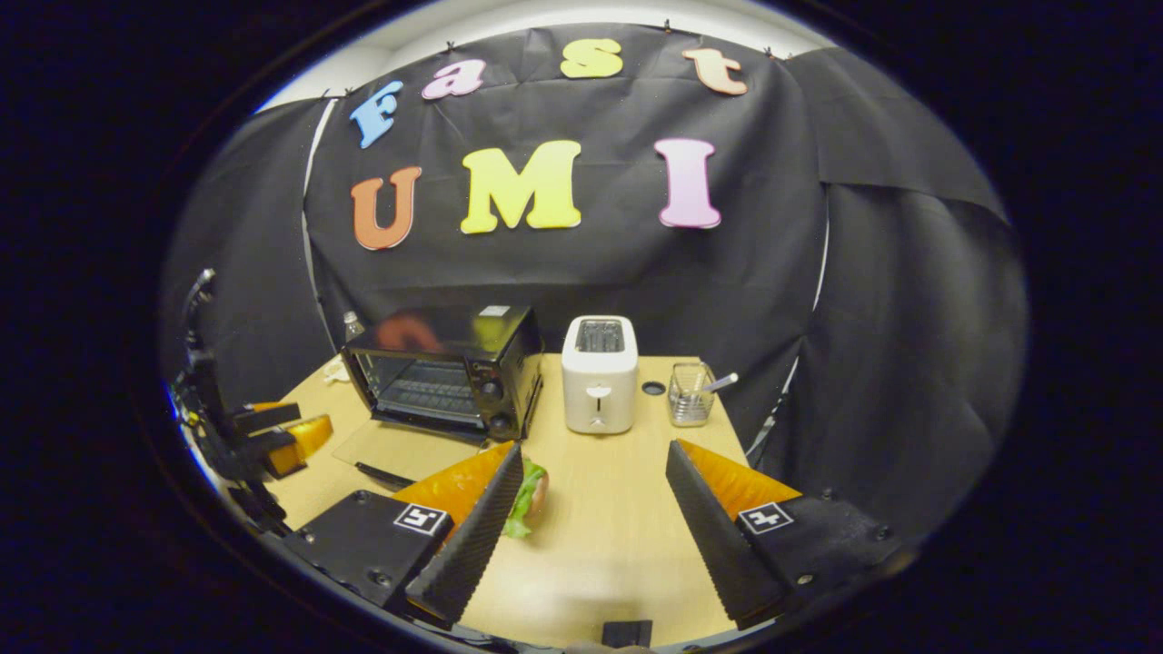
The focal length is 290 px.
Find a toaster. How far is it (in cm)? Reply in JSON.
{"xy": [600, 348], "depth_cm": 45.4}
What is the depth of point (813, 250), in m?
0.623
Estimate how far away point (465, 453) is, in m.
0.412
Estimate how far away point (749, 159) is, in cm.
55.8
